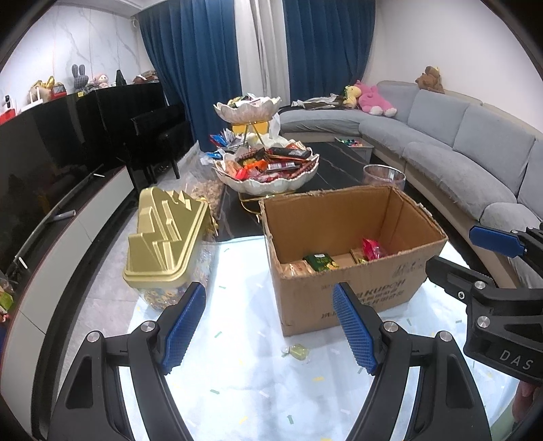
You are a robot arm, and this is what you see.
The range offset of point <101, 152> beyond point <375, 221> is 847 millimeters.
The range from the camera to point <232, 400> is 208 millimeters.
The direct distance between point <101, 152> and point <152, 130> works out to 499 millimeters.
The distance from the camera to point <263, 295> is 345 millimeters.
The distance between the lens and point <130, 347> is 58 millimeters.
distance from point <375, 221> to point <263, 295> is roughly 241 millimeters
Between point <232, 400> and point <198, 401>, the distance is 50 millimeters.
